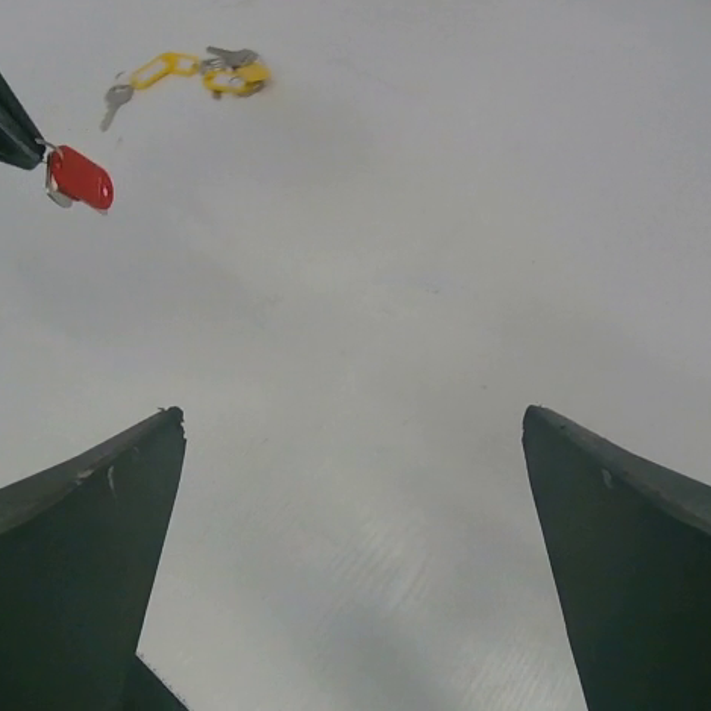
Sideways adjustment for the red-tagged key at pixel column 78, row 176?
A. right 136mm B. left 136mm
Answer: B
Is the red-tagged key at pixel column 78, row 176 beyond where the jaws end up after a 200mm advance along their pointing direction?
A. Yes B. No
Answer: B
